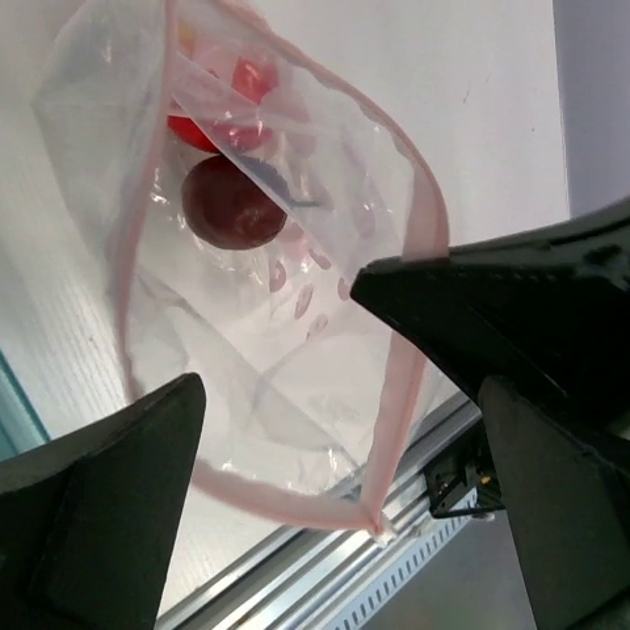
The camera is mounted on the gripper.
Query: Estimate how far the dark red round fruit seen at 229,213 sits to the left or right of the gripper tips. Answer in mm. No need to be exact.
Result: Left by 73mm
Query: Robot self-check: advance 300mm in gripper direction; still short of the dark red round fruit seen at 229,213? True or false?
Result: False
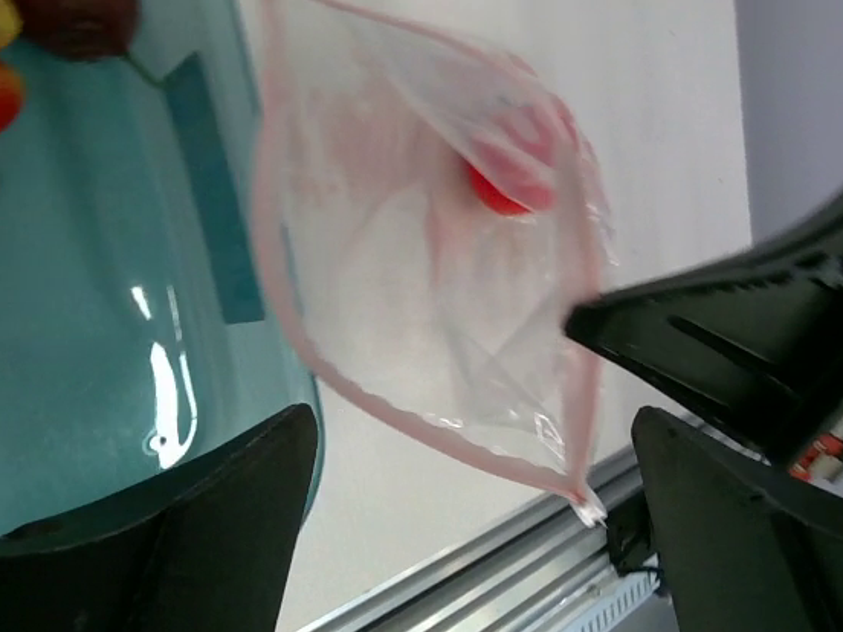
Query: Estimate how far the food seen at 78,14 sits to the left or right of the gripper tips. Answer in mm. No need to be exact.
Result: Left by 172mm
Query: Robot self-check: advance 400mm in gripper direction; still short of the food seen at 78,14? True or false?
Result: False
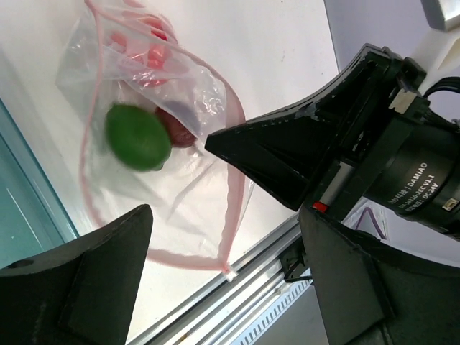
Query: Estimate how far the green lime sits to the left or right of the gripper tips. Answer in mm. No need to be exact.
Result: Left by 107mm
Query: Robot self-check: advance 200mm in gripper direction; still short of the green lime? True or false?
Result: False
